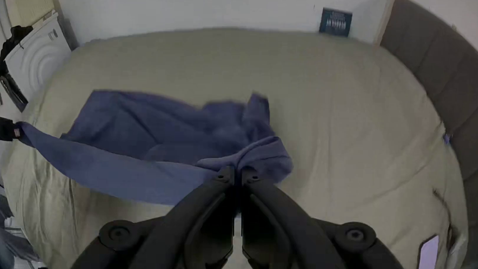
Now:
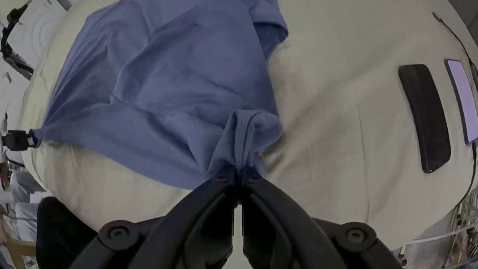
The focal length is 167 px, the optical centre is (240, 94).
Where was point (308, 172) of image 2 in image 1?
out of view
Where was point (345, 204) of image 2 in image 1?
out of view
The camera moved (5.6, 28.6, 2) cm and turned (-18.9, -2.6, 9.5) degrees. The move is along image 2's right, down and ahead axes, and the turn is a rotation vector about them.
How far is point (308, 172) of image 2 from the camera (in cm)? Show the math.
Same point in image 1: out of view, so can't triangulate
Estimated depth ≈ 14.3 cm
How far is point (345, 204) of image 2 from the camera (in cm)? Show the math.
Same point in image 1: out of view, so can't triangulate
Estimated depth ≈ 12.2 cm
